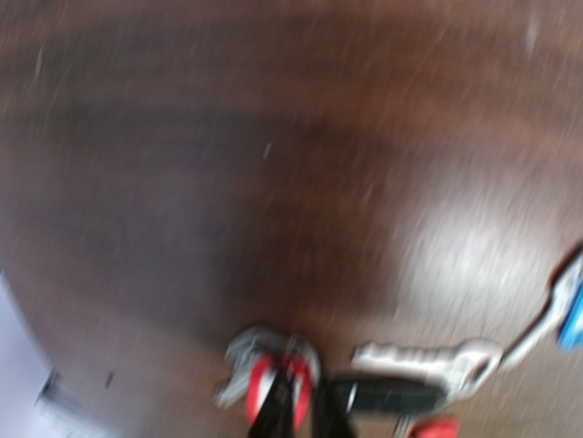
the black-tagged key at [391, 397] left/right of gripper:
Right.
